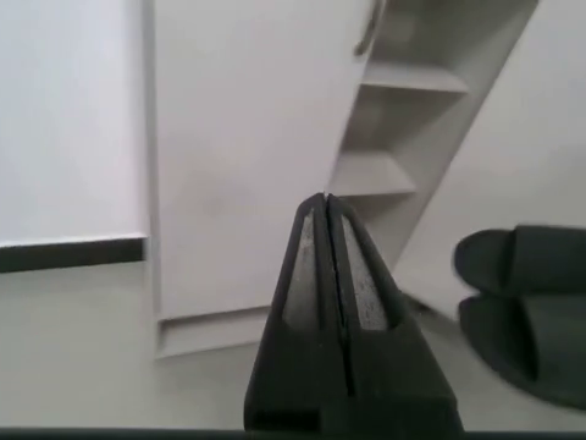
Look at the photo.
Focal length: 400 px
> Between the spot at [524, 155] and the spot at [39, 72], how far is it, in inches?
25.0 inches or so.
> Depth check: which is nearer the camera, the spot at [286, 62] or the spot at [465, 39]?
The spot at [286, 62] is closer to the camera.
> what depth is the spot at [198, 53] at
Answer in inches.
Estimated at 13.4 inches.
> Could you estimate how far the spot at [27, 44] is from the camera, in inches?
Estimated at 18.9 inches.
